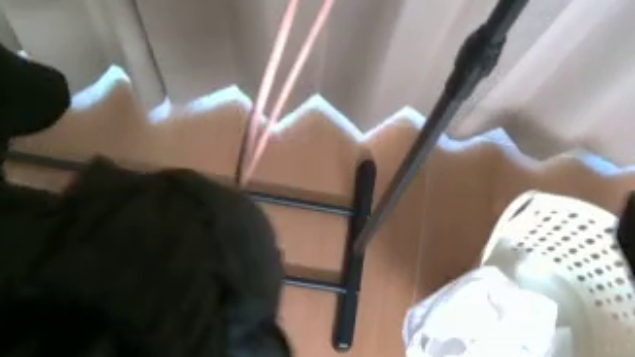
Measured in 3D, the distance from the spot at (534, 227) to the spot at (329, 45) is 0.519 metres.
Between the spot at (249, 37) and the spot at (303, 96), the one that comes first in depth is the spot at (249, 37).
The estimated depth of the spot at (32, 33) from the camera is 1.196 metres.
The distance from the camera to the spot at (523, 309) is 0.988 metres.
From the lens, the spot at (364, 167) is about 1.398 metres away.
